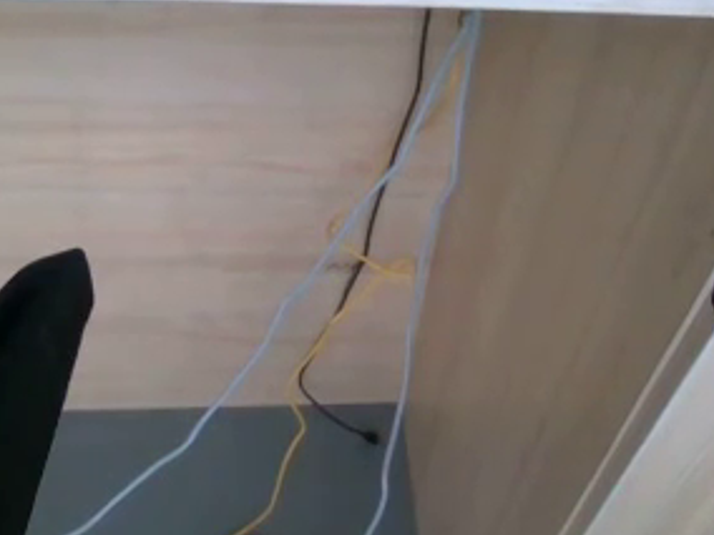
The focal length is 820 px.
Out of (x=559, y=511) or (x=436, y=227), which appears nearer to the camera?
(x=559, y=511)

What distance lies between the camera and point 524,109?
0.685 meters

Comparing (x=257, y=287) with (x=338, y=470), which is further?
(x=338, y=470)

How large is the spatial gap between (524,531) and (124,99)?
562 millimetres

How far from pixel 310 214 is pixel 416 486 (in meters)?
0.409

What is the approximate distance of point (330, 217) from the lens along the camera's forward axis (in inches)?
38.54

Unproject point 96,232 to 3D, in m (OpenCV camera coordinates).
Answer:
(-0.302, -0.039, 0.981)

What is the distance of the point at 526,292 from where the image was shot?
0.678 m

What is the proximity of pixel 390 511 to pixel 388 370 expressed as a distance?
7.57 inches

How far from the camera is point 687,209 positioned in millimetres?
429

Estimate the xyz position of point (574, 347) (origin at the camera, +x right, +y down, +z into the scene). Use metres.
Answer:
(0.149, 0.056, 0.577)

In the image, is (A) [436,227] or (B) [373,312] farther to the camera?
(B) [373,312]

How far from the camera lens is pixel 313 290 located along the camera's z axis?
1061 mm

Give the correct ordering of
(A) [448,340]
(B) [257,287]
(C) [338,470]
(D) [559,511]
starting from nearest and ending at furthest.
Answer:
(D) [559,511] < (A) [448,340] < (B) [257,287] < (C) [338,470]

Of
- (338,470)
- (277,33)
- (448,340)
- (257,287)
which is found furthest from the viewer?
(338,470)

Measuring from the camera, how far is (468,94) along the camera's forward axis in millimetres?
828

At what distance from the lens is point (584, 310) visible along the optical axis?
0.563m

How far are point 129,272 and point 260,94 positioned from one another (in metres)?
0.304

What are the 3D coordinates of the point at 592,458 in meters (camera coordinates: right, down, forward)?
(0.152, 0.124, 0.543)

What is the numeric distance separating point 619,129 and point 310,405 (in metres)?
0.802

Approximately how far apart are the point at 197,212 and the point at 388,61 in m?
0.283

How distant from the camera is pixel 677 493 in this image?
514 millimetres

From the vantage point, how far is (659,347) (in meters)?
0.452
